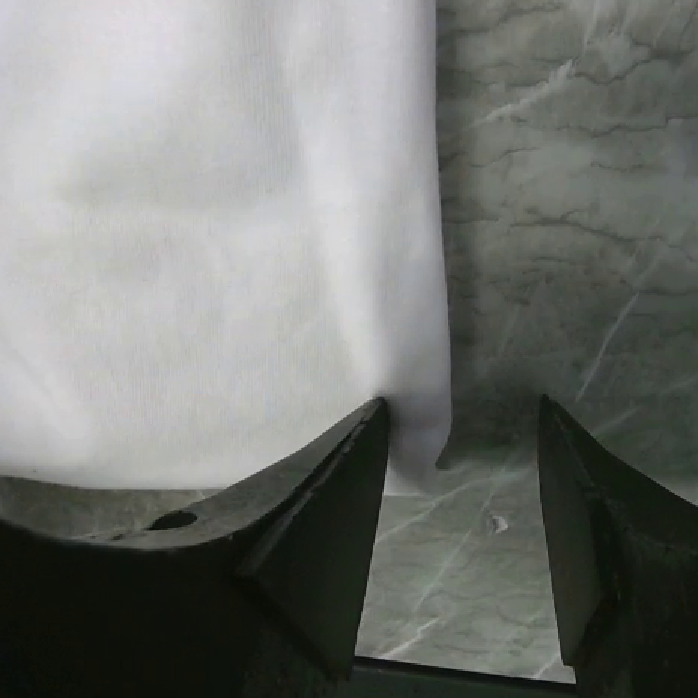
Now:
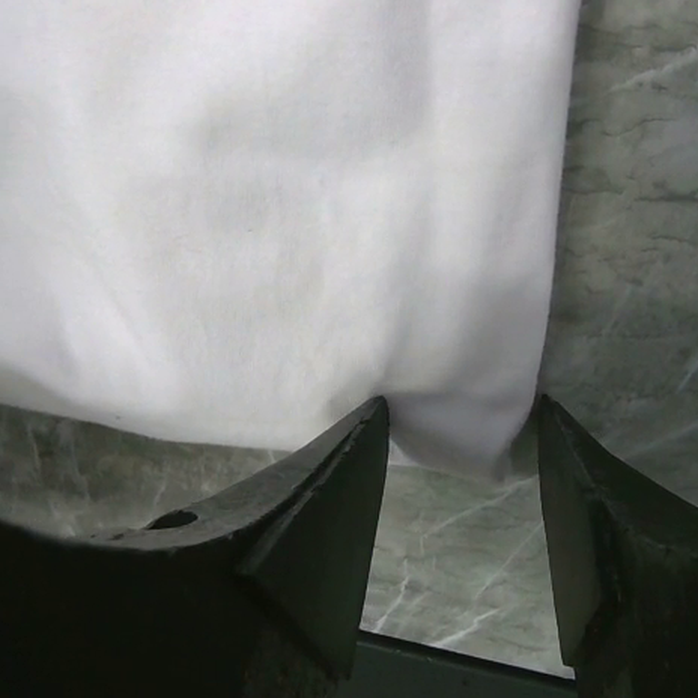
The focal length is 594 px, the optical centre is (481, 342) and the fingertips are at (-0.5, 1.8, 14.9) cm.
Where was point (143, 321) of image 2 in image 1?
[46, 376]
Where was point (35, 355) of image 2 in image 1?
out of view
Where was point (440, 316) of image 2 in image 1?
[345, 348]
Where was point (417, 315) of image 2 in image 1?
[322, 348]
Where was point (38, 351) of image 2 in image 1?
out of view
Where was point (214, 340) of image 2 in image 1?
[120, 389]
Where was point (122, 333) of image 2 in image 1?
[29, 389]
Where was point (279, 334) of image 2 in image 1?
[187, 376]
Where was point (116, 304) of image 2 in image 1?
[17, 362]
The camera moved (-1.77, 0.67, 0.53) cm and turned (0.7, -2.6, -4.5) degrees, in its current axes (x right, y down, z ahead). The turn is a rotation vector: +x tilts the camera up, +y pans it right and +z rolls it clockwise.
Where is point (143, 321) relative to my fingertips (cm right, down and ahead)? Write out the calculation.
Same point in image 1: (46, 376)
Lens distortion: small
Without the rotation = (46, 376) rotated by (-0.7, 2.6, 4.5) degrees = (84, 350)
Parallax in x = 84 − 143 = -59 px
Pixels from centre = 84 − 481 = -397 px
Depth = (focal length × move right − pixels from centre × move ahead) ÷ parallax = (594 × (-1.77) − (-397) × 0.53) ÷ (-59) = (-1051.38 − (-210.41)) ÷ (-59) = -840.97 ÷ (-59) = 14.3 cm
Right of the camera = (x − centre x) × depth ÷ focal length = (143 − 481) × 14.3 ÷ 594 = -8.1 cm
Down from the camera = (y − centre y) × depth ÷ focal length = (321 − 342) × 14.3 ÷ 594 = -0.5 cm
Offset = (right, down, depth) − fingertips = (-8.1, -0.5, 14.3) − (-0.5, 1.8, 14.9) = (-7.6, -2.3, -0.6) cm
Would the fingertips close on that exact spot? no
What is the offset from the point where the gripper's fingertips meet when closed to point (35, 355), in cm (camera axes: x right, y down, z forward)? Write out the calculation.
Same point in image 1: out of view, so can't triangulate
Depth ≈ 14.3 cm
Right of the camera ≈ -10.9 cm
Down from the camera ≈ 0.3 cm
Offset = (right, down, depth) − fingertips = (-10.9, 0.3, 14.3) − (-0.5, 1.8, 14.9) = (-10.4, -1.5, -0.6) cm
Would the fingertips close on that exact spot? no
